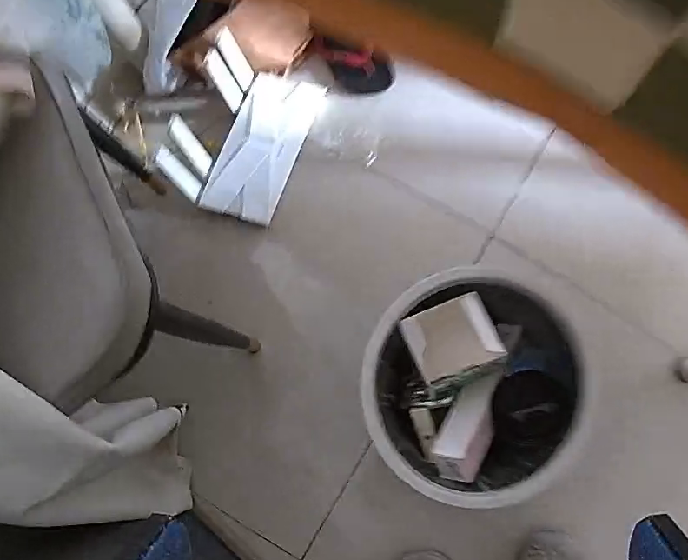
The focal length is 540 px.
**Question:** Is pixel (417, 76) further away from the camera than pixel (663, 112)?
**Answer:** Yes.

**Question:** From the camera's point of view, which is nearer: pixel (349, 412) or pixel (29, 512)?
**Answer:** Pixel (29, 512).

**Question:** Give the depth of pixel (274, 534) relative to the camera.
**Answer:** 77.1 centimetres.

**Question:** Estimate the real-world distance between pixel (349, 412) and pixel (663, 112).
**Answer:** 65.9 centimetres.

